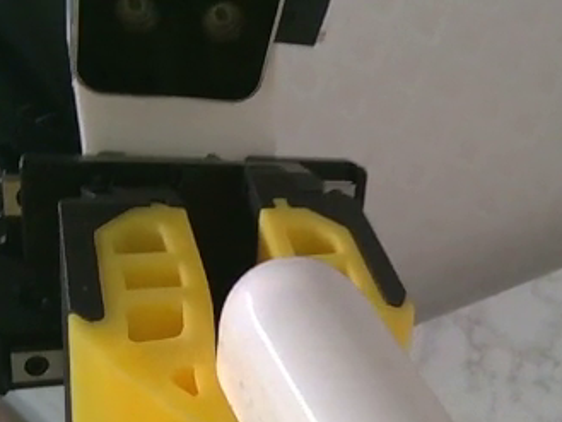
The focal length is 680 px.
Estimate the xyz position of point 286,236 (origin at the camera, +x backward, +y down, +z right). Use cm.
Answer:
(-15.1, 0.6, 0.1)

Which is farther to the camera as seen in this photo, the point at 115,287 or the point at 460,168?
the point at 460,168

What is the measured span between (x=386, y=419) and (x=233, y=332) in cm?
3.0

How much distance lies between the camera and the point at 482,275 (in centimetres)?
81.3

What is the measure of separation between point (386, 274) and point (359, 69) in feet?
1.905

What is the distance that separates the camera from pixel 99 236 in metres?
0.137

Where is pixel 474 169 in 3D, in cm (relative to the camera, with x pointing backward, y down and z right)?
(-75.3, -4.6, 21.9)

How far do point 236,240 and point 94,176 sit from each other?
37 millimetres

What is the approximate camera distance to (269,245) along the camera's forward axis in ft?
0.496

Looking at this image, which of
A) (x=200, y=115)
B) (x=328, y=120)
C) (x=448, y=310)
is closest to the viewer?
(x=200, y=115)

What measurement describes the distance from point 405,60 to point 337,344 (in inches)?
25.32

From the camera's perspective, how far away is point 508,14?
0.679 metres

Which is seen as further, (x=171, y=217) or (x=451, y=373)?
(x=451, y=373)

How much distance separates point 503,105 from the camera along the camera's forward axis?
0.720 m

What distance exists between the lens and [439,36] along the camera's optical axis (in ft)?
2.257

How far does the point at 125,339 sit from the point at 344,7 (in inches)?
23.91

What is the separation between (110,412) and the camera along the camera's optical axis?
10.9 cm

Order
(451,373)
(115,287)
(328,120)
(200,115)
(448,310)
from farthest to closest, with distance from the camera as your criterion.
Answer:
(448,310) > (328,120) > (451,373) > (200,115) > (115,287)

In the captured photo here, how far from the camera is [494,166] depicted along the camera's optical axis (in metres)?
0.752

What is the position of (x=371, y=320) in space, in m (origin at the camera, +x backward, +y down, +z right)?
(-0.097, 0.016, 0.013)

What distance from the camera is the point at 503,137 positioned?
2.416ft

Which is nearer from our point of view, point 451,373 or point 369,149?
point 451,373

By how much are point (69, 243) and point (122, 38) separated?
0.151ft
